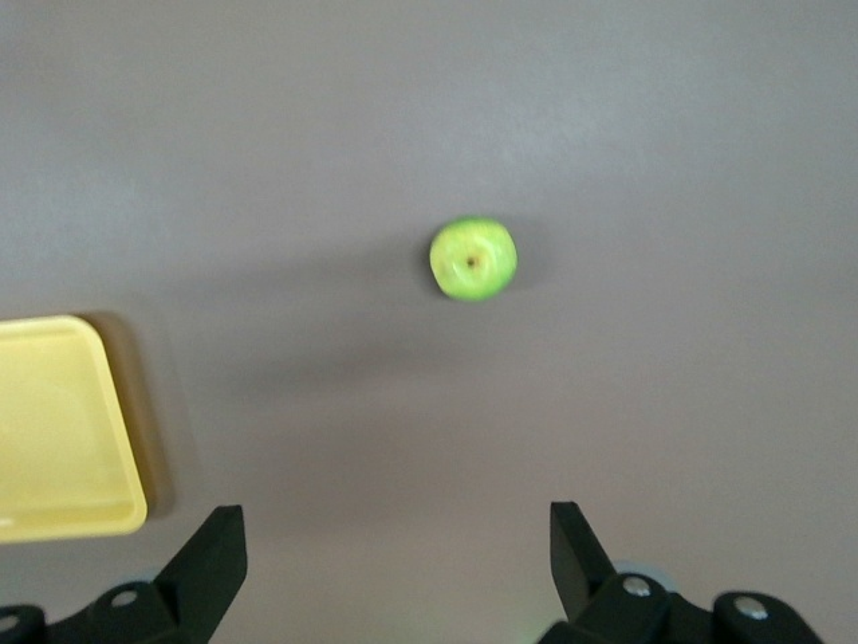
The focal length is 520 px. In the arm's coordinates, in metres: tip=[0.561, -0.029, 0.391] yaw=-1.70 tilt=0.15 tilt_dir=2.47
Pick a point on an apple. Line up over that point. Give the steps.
Apple: at (472, 254)
Spot straight below the gripper: (445, 292)
Error right in the image ≈ 0.026 m
Error up in the image ≈ 0.046 m
Image right, in the arm's axes = (cos(yaw), sin(yaw)) = (cos(-1.70), sin(-1.70)) = (-0.129, -0.992)
Image up, in the arm's axes = (-sin(yaw), cos(yaw)) = (0.992, -0.129)
Move = error right × image right + error up × image up = 0.026 × (-0.129, -0.992) + 0.046 × (0.992, -0.129) = (0.042, -0.032) m
New position = tip + move = (0.561, -0.029) + (0.042, -0.032) = (0.603, -0.061) m
Length of the move = √(0.042² + (-0.032)²) = 0.053 m
Already lined up (within 0.02 m)? 0.053 ≥ 0.02, so no
